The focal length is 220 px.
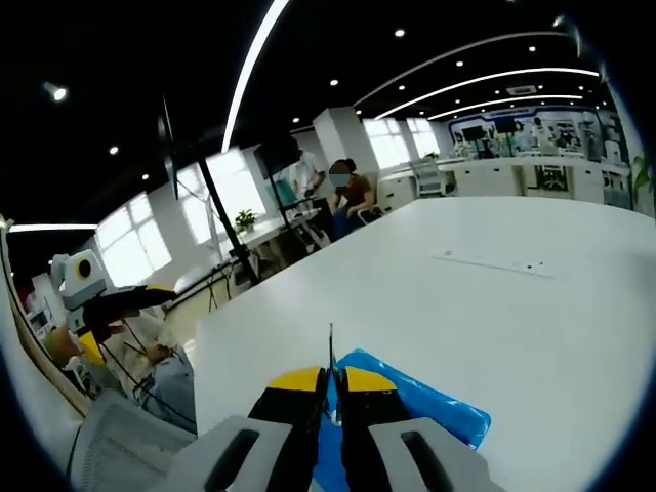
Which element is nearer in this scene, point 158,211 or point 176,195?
point 176,195

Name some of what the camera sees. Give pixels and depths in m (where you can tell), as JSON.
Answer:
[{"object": "container", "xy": [431, 411], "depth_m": 0.144}, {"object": "tweezers", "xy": [330, 354]}]

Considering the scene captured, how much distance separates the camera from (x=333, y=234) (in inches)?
96.06

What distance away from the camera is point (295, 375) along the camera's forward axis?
0.09m

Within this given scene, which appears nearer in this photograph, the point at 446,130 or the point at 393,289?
the point at 393,289

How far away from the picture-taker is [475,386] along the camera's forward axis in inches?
6.46

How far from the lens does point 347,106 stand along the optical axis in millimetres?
3249

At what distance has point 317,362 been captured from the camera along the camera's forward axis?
0.968 ft

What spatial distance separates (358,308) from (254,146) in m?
4.49

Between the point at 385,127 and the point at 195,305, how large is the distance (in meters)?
5.79

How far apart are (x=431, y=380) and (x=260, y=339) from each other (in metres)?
0.32

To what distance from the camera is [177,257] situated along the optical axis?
3399mm

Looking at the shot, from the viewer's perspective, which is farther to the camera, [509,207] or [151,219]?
[151,219]

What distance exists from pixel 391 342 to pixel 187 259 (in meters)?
4.30

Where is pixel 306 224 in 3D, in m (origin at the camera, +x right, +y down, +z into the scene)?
(-0.246, -0.373, 2.179)

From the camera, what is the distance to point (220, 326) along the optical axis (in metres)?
0.50

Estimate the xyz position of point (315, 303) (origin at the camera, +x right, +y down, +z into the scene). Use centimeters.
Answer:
(-3.4, 9.1, 45.8)

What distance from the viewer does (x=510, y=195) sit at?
1.57 metres
